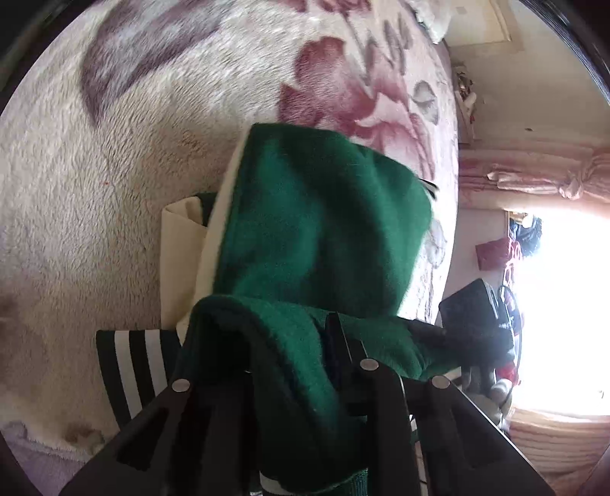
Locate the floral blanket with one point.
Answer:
[161,124]

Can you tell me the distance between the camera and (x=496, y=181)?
1.075 m

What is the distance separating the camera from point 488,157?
1.193m

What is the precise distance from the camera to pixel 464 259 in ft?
4.456

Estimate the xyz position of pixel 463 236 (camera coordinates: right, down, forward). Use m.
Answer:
(1.133, -0.176, 1.401)

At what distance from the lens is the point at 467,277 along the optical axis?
4.333ft

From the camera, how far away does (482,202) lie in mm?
1229

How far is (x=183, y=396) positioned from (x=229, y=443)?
0.024m

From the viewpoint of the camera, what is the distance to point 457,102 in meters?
1.096

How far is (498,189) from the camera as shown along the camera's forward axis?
1096 millimetres

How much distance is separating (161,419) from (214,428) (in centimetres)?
1.9

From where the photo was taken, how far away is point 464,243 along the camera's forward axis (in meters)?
1.386

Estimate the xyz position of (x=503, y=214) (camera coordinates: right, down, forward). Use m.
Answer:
(1.432, -0.336, 1.208)
